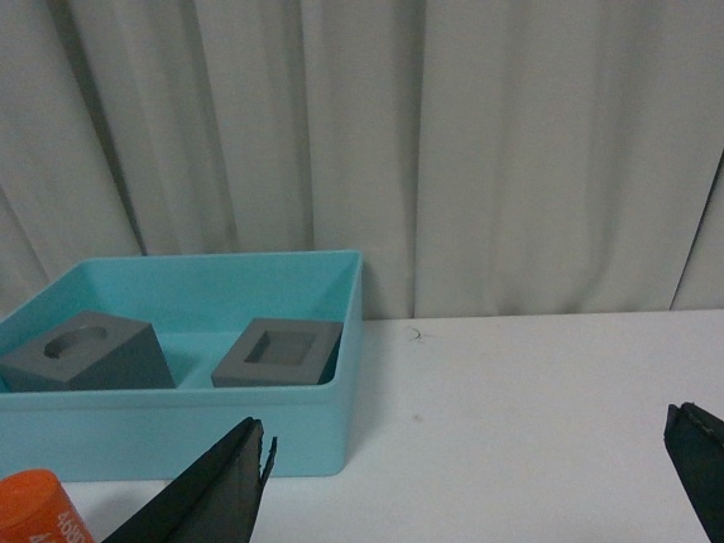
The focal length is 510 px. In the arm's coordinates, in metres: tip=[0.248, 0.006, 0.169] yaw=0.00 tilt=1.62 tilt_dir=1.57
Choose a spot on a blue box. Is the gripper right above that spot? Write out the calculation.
Blue box: pixel (119, 435)
Spot straight below the gripper: below the image
Error right in the image: about -0.235 m
Error up in the image: about 0.215 m
Image right, in the arm's axes = (cos(yaw), sin(yaw)) = (cos(0.00), sin(0.00)) = (1.000, 0.000)
Image up, in the arm's axes = (-sin(yaw), cos(yaw)) = (0.000, 1.000)
Move = error right * image right + error up * image up = -0.235 * (1.000, 0.000) + 0.215 * (0.000, 1.000) = (-0.235, 0.215) m
Target = tip + move = (0.248, 0.006) + (-0.235, 0.215) = (0.013, 0.221) m
Distance to move = sqrt((-0.235)^2 + 0.215^2) = 0.319 m
Lined up (within 0.02 m)? 0.319 >= 0.02, so no
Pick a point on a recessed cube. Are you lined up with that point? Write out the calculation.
Recessed cube: pixel (96, 350)
Spot straight below the gripper: below the image
Error right in the image: about -0.286 m
Error up in the image: about 0.291 m
Image right, in the arm's axes = (cos(yaw), sin(yaw)) = (cos(0.00), sin(0.00)) = (1.000, 0.000)
Image up, in the arm's axes = (-sin(yaw), cos(yaw)) = (0.000, 1.000)
Move = error right * image right + error up * image up = -0.286 * (1.000, 0.000) + 0.291 * (0.000, 1.000) = (-0.286, 0.291) m
Target = tip + move = (0.248, 0.006) + (-0.286, 0.291) = (-0.038, 0.297) m
Distance to move = sqrt((-0.286)^2 + 0.291^2) = 0.408 m
Lined up (within 0.02 m)? 0.408 >= 0.02, so no
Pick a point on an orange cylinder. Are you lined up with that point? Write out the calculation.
Orange cylinder: pixel (46, 537)
Spot straight below the gripper: below the image
Error right in the image: about -0.236 m
Error up in the image: about 0.126 m
Image right, in the arm's axes = (cos(yaw), sin(yaw)) = (cos(0.00), sin(0.00)) = (1.000, 0.000)
Image up, in the arm's axes = (-sin(yaw), cos(yaw)) = (0.000, 1.000)
Move = error right * image right + error up * image up = -0.236 * (1.000, 0.000) + 0.126 * (0.000, 1.000) = (-0.236, 0.126) m
Target = tip + move = (0.248, 0.006) + (-0.236, 0.126) = (0.012, 0.132) m
Distance to move = sqrt((-0.236)^2 + 0.126^2) = 0.268 m
Lined up (within 0.02 m)? 0.268 >= 0.02, so no
